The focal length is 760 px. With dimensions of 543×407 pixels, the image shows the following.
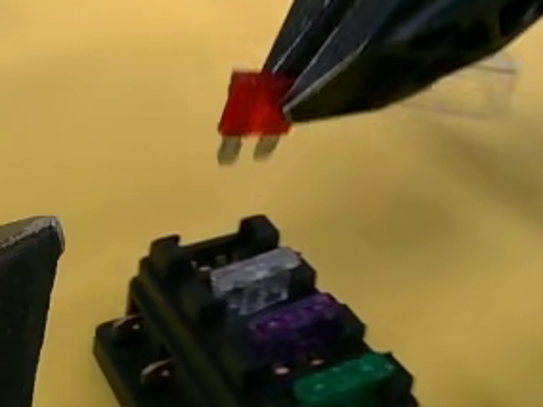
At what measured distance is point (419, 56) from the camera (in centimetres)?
13.7

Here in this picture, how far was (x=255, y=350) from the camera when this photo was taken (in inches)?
5.82

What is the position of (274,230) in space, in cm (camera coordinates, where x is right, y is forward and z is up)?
(0.0, 17.6, -0.6)

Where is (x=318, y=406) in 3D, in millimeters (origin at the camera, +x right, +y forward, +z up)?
(8, 138, -36)

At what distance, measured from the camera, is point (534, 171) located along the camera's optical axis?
0.921 ft

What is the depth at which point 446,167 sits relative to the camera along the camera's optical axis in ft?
0.894

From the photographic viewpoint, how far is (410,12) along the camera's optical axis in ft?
0.439

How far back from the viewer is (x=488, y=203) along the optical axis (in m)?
0.257

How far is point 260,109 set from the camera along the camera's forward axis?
14.1 centimetres

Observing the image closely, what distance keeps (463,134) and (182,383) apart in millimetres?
174

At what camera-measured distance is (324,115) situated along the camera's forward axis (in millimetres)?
145

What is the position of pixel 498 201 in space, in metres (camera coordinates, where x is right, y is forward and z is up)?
(0.076, 0.259, 0.001)

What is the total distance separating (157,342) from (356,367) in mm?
48

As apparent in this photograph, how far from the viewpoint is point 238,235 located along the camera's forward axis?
17.6cm
